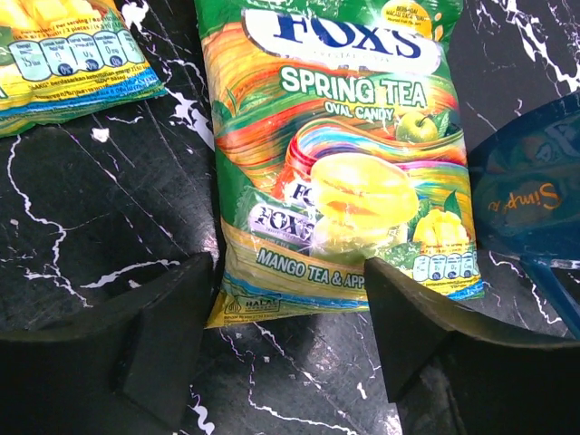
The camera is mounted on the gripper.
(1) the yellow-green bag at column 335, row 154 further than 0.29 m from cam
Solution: No
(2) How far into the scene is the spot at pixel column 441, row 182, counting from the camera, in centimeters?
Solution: 16.4
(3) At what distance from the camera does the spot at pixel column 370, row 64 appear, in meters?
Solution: 0.158
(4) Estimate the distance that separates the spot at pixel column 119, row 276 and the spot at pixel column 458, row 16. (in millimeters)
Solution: 210
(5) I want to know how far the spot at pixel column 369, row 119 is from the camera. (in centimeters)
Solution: 15.3
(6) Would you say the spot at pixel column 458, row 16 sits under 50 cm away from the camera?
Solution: Yes
